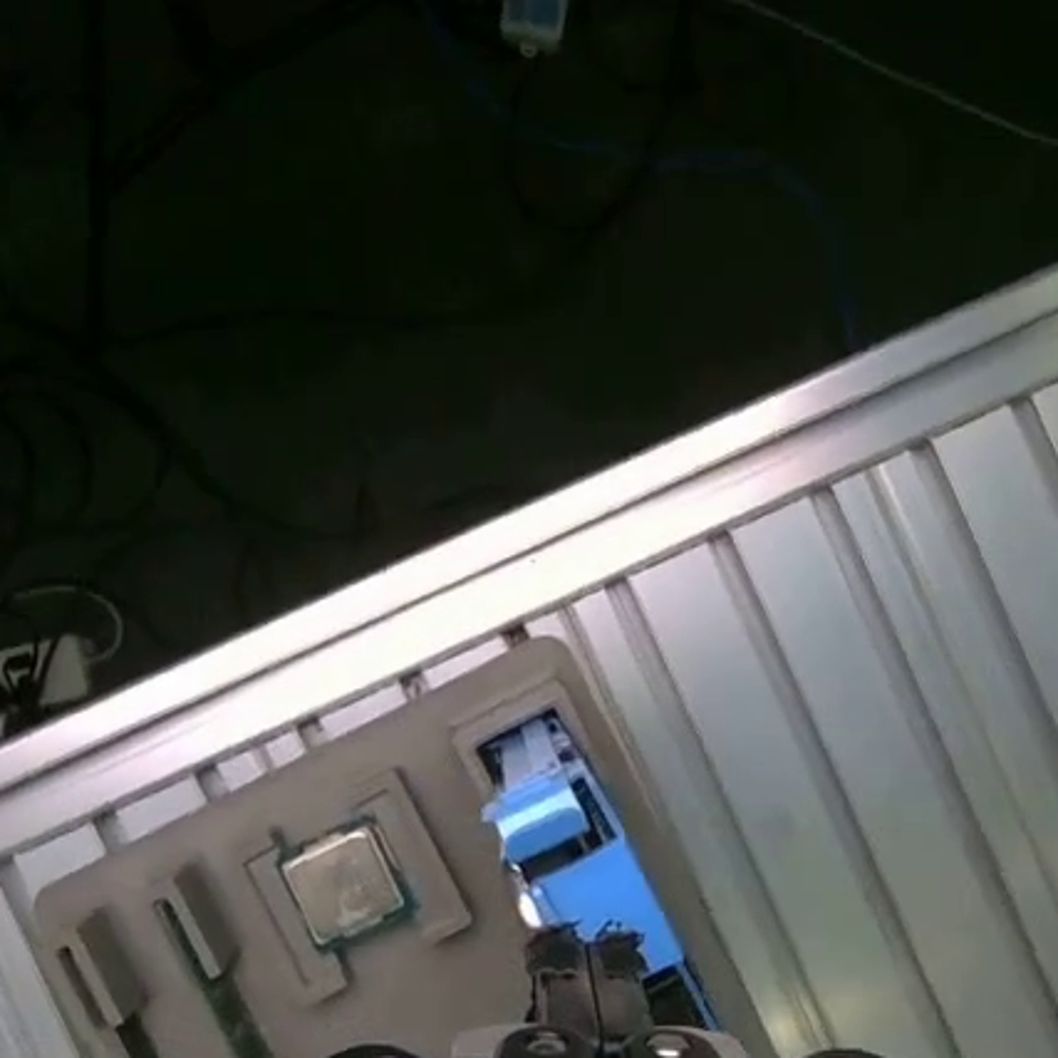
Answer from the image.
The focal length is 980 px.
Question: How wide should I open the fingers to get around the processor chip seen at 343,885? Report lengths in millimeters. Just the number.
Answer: 33

